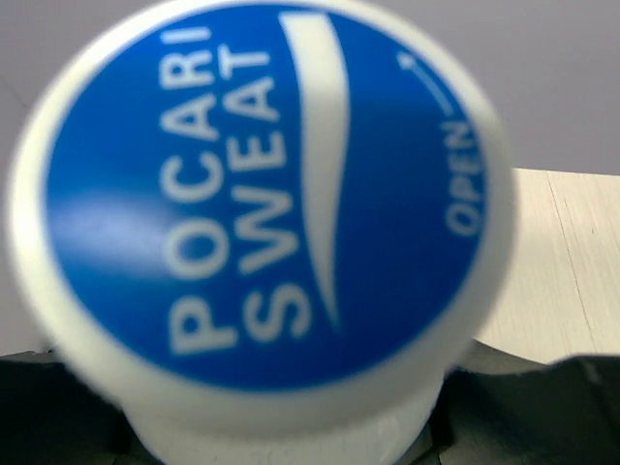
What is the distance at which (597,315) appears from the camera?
232 millimetres

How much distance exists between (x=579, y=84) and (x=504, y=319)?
0.802 feet

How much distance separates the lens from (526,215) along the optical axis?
0.875ft

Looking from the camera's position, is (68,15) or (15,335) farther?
(15,335)

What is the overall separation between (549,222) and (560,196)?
0.03 metres

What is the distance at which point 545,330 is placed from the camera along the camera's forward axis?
22.7cm

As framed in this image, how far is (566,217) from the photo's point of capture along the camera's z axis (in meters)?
0.27

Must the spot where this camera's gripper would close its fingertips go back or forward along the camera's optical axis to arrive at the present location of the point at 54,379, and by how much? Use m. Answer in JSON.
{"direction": "back", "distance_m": 0.118}

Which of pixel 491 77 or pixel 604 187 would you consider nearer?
pixel 604 187

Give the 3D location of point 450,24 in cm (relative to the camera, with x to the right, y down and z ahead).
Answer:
(11.6, -17.1, 30.5)

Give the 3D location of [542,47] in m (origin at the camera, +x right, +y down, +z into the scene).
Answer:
(0.194, -0.155, 0.310)

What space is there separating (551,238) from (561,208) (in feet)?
0.09

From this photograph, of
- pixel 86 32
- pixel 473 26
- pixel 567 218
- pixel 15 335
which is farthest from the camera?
pixel 15 335

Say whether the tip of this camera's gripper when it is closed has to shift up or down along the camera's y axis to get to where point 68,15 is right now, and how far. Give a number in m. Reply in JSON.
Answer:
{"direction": "up", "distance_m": 0.223}

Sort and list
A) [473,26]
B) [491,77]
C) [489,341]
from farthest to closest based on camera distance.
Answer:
[491,77]
[473,26]
[489,341]

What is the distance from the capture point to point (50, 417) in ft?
0.10

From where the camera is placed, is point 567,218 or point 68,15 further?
point 68,15

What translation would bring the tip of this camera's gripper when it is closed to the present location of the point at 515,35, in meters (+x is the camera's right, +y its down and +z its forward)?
(0.175, -0.180, 0.156)

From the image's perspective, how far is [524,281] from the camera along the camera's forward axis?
0.796 ft

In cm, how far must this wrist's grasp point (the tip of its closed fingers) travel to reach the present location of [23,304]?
53.0

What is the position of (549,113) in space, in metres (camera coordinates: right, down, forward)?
(0.234, -0.118, 0.364)

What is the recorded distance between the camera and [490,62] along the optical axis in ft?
1.08

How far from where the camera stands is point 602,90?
33.6 centimetres

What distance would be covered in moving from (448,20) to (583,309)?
0.779 feet

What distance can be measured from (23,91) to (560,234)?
0.57 meters

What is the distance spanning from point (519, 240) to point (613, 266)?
0.201ft

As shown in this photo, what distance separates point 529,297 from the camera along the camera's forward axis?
0.24 metres
